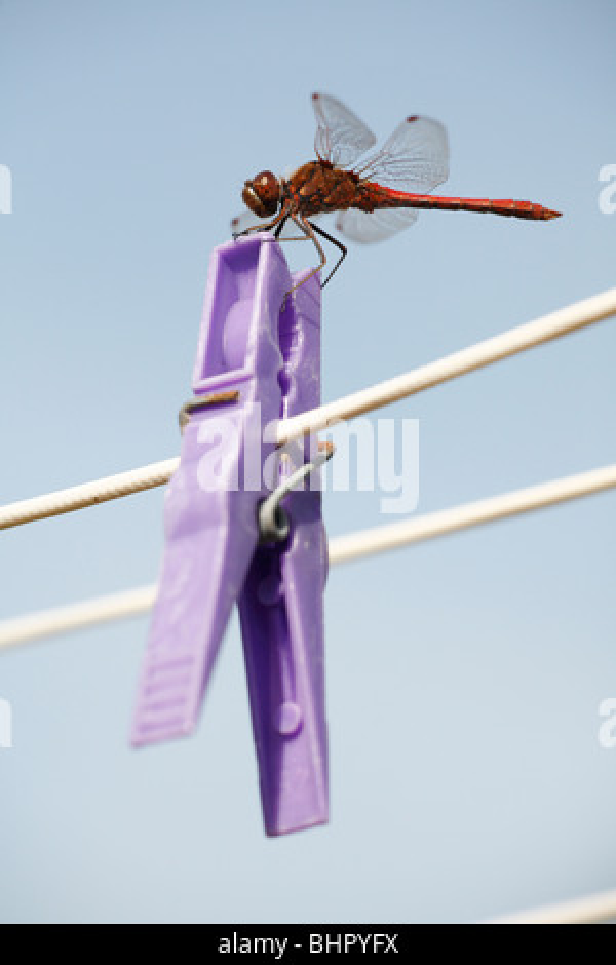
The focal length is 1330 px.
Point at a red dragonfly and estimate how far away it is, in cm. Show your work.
Pixel: (364, 181)
Opposite edges: (245, 189), (557, 214)
Span in the image = sqrt((557 - 245)**2 + (214 - 189)**2) = 313 px
True span ~ 4.8 cm
Depth = focal length * true span / span in the image = 1330 * 4.8 / 313 = 20.4 cm
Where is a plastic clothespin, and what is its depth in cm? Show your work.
Pixel: (231, 534)
Opposite edges: (247, 239), (267, 830)
Span in the image = sqrt((267 - 247)**2 + (830 - 239)**2) = 591 px
True span ~ 6.2 cm
Depth = focal length * true span / span in the image = 1330 * 6.2 / 591 = 14.0 cm
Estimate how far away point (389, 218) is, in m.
0.206
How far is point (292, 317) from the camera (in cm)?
15.6
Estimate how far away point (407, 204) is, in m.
0.203
